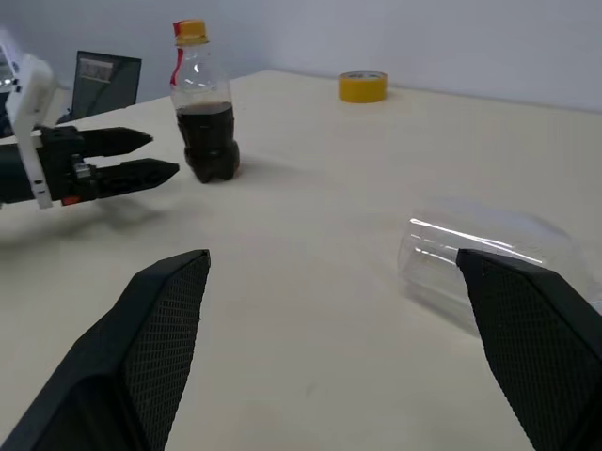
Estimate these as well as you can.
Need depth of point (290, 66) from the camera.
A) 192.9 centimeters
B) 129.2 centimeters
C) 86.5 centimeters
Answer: C) 86.5 centimeters
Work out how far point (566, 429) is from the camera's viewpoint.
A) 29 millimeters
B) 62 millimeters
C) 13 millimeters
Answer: B) 62 millimeters
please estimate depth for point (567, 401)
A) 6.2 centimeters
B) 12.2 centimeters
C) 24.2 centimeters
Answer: A) 6.2 centimeters
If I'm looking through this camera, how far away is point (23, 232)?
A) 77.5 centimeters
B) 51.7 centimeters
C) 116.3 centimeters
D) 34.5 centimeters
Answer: D) 34.5 centimeters
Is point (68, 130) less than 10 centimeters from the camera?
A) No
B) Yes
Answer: A) No
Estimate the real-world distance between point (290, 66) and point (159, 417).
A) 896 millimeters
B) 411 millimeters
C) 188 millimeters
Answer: A) 896 millimeters
